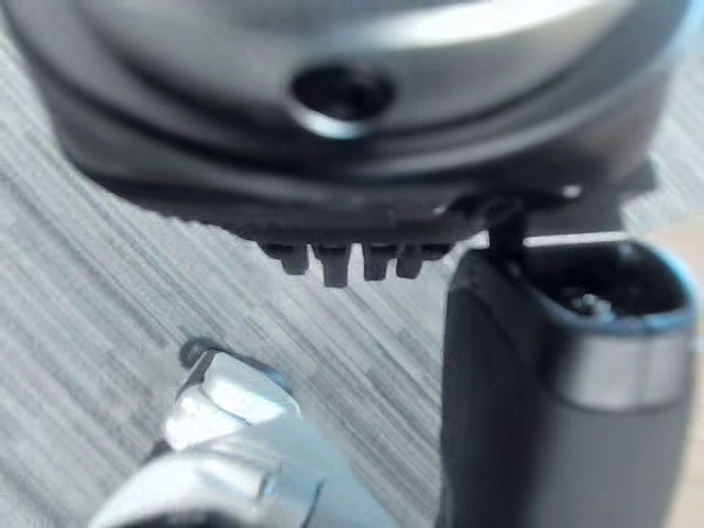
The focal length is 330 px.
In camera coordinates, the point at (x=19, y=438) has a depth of 430 millimetres.
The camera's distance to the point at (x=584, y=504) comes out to 43 millimetres.
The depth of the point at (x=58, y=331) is 466 millimetres.
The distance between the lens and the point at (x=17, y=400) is 437 millimetres.
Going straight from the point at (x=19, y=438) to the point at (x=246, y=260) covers 385 millimetres.
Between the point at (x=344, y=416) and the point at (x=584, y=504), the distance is 570 millimetres.
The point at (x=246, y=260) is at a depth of 570 millimetres.
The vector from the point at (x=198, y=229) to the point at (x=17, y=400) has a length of 336 millimetres.
